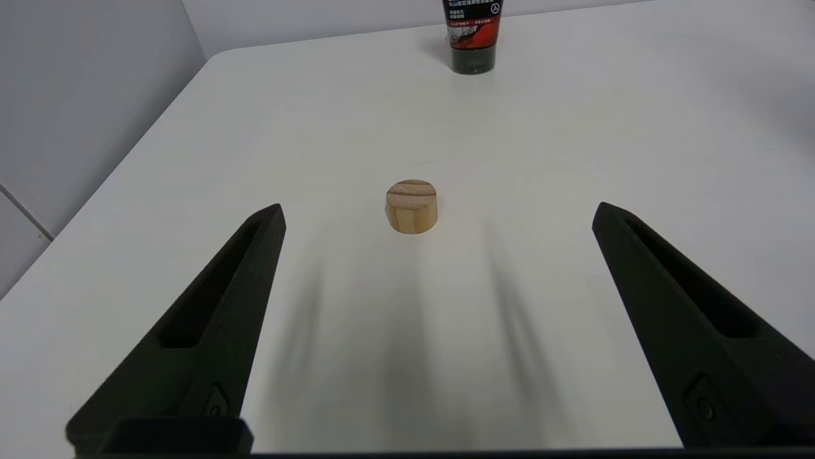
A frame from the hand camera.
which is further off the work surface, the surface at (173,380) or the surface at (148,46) the surface at (173,380)
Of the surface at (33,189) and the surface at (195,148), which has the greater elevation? the surface at (33,189)
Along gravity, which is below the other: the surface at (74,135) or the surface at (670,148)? the surface at (670,148)
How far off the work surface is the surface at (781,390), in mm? 113 mm
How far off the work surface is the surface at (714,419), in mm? 101 mm
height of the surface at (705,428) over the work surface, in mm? 97 mm
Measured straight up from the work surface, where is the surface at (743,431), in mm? 106 mm
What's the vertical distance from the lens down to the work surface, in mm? 180 mm
